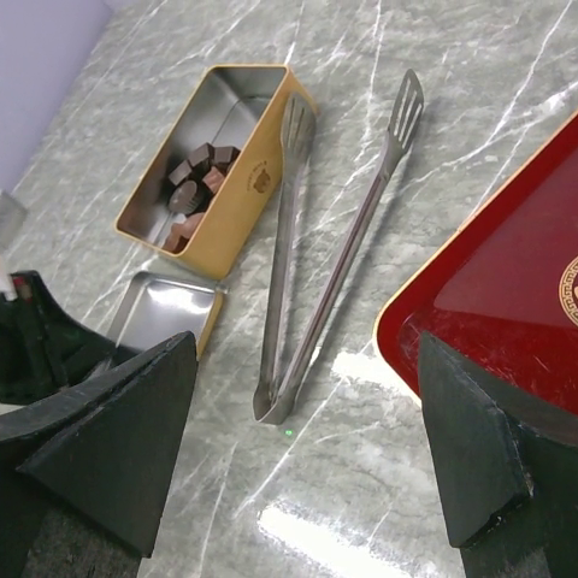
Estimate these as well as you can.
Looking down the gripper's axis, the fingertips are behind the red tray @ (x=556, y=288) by 91mm.
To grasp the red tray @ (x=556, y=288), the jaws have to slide right.
